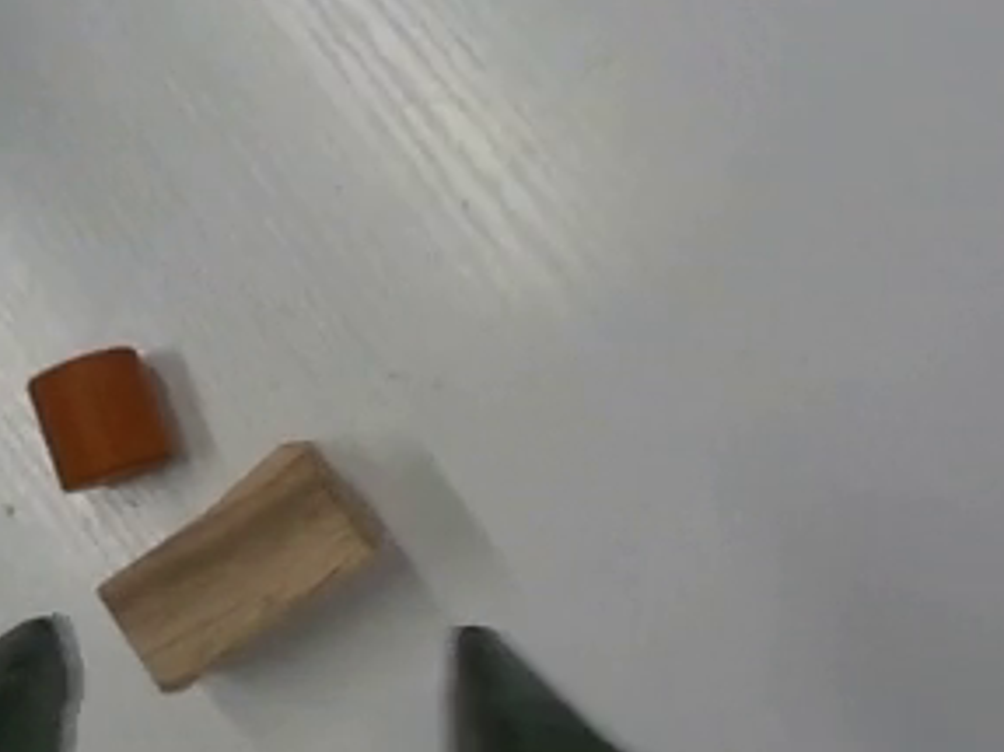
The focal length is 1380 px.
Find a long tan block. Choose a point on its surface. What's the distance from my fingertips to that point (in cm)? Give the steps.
Where the fingertips would meet: at (255, 653), depth ≈ 14.9 cm
Long tan block: at (246, 568), depth ≈ 31.1 cm
Ahead = object depth − fingertip depth = 31.1 − 14.9 = 16.2 cm
Right of the fingertips ≈ -0.8 cm
Down from the fingertips ≈ 0.1 cm
Total distance = √(ahead² + right² + down²) = √(16.2² + (-0.8)² + 0.1²) = 16.2 cm
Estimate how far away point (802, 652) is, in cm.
32.7
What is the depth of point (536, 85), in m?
0.335
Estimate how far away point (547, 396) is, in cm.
33.7
